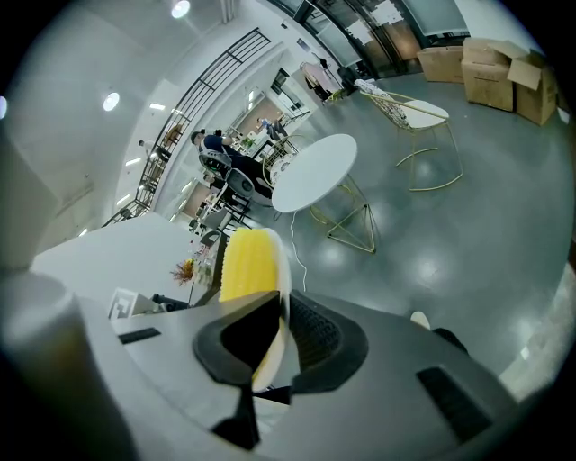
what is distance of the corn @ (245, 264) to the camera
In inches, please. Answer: 4.7in
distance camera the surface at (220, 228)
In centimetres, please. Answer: 242.3cm
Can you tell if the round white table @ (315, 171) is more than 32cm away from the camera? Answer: Yes
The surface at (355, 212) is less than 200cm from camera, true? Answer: Yes
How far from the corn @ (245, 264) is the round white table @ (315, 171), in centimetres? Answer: 56.3cm
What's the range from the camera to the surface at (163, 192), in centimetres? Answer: 411.7cm
